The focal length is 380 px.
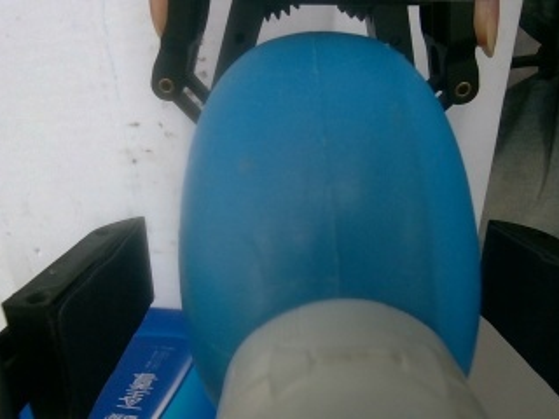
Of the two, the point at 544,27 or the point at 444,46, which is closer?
the point at 444,46

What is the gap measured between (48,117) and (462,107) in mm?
338

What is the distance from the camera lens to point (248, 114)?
0.07 m

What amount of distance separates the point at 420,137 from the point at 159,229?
31.3 centimetres

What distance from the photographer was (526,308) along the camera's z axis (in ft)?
0.26

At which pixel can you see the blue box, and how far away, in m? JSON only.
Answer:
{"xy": [140, 374], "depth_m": 0.294}

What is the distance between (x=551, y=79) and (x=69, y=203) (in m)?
0.53

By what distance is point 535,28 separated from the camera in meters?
0.42

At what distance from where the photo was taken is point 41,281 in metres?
0.07

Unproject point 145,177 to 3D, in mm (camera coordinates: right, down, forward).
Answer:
(-118, -28, 331)

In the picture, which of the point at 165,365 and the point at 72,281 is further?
the point at 165,365

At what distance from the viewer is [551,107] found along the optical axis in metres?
0.41

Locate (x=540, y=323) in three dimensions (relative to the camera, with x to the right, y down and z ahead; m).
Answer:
(0.053, 0.023, 0.077)

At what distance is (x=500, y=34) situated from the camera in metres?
0.27

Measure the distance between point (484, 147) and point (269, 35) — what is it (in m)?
0.18

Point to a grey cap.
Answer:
(350, 362)

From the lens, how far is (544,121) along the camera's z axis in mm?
412

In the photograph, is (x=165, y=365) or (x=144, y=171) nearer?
(x=165, y=365)

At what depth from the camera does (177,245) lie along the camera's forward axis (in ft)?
1.16
